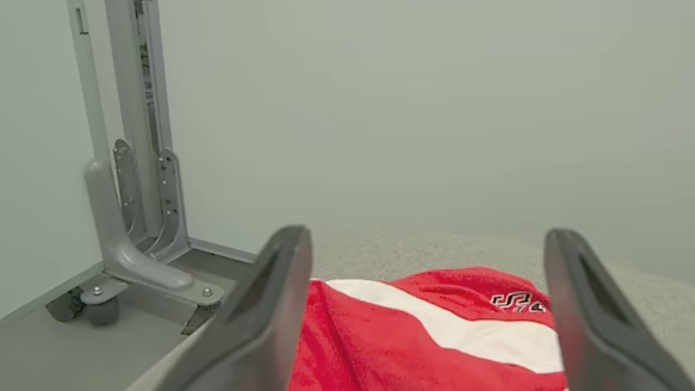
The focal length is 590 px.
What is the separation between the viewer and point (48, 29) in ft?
2.663

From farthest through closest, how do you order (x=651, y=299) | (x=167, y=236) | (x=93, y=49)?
(x=167, y=236) > (x=93, y=49) > (x=651, y=299)

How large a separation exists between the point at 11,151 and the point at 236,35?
0.339m

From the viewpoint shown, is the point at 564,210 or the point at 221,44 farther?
the point at 221,44

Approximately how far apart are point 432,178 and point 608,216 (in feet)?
0.803

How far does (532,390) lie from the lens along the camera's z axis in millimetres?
262

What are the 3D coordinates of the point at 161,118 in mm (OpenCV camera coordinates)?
(-304, -127, 1003)

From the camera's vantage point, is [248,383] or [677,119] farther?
[677,119]

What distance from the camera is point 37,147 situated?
0.840 metres

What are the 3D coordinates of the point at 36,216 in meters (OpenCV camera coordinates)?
(-0.437, 0.030, 0.865)

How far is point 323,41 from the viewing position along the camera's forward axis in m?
0.820

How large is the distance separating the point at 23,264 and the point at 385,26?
0.606m

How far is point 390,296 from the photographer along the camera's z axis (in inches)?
13.58

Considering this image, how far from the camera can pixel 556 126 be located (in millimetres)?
722

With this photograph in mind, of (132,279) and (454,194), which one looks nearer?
(454,194)

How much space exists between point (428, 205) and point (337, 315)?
0.544 meters

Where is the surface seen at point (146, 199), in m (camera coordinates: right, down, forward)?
(-0.339, 0.007, 1.029)

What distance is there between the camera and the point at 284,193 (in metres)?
0.951

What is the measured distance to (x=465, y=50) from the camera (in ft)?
2.419

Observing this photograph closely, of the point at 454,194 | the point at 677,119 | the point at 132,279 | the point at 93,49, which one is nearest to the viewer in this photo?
the point at 677,119

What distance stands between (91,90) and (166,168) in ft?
0.619

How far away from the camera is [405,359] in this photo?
0.282 metres
